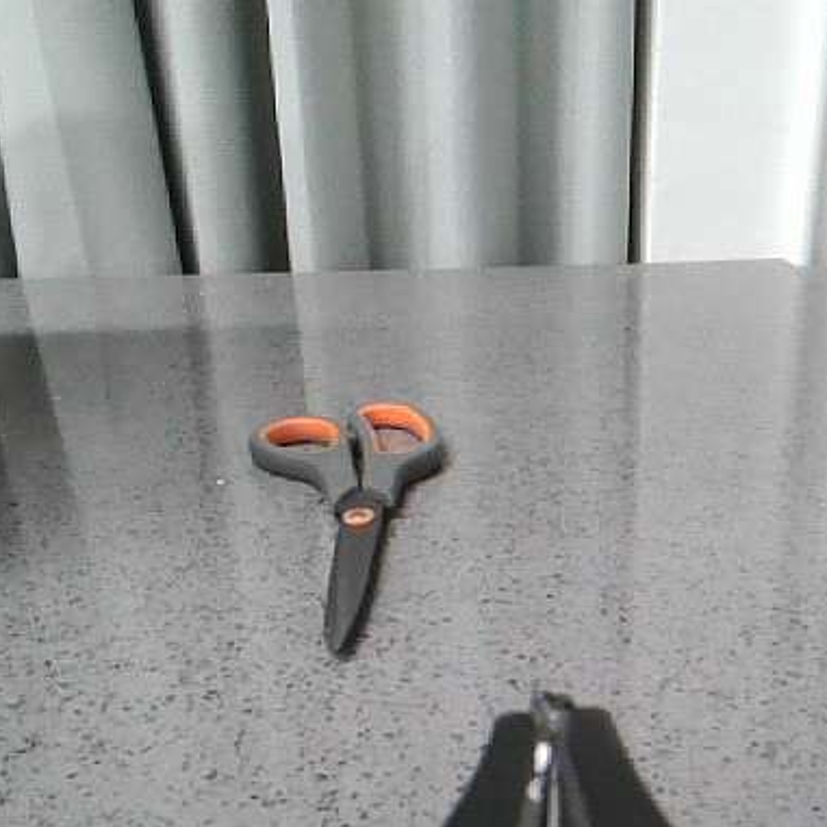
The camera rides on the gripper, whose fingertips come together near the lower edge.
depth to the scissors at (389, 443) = 18.5 inches
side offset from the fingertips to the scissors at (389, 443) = left 2.7 inches
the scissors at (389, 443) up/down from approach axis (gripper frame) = down 2.8 inches
